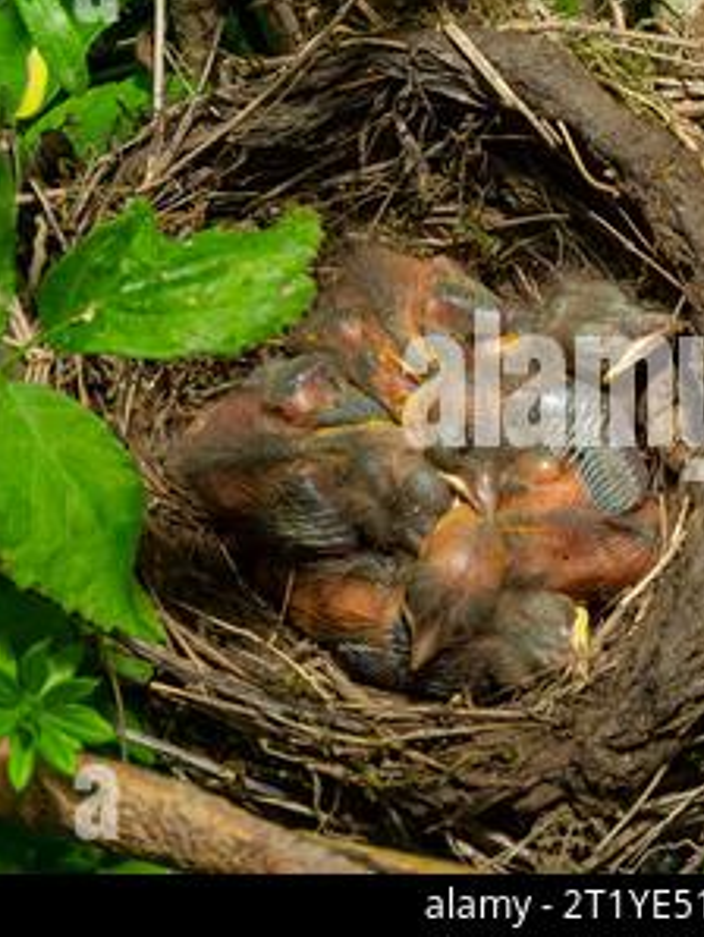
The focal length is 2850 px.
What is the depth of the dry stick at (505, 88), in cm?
58.5
